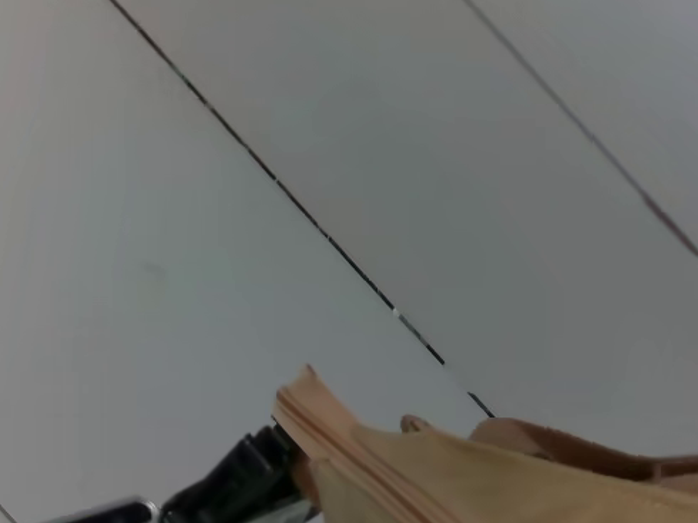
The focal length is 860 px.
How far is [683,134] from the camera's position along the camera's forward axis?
83.2 cm

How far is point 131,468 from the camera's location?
0.80 m

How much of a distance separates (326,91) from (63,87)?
26.3 cm

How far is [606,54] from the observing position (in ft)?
2.73

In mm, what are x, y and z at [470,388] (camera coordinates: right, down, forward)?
(129, 135, 922)

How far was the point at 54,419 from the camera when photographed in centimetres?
79.2

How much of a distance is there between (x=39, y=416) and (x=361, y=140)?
40.2 centimetres

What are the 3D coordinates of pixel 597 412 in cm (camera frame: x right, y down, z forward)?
(25.6, 15.6, 89.9)

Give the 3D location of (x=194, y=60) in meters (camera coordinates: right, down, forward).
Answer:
(-0.159, -0.206, 0.884)

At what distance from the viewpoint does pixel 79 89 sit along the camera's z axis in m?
0.86

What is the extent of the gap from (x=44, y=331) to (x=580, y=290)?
51.9cm

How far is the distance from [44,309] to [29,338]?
0.03m

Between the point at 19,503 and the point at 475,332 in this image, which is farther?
the point at 475,332

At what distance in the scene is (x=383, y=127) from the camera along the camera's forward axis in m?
0.85

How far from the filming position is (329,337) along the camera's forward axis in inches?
34.79

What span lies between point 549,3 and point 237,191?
356mm

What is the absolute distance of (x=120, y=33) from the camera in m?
0.89

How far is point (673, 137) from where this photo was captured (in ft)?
2.74

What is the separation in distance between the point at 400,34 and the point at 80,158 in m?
0.34
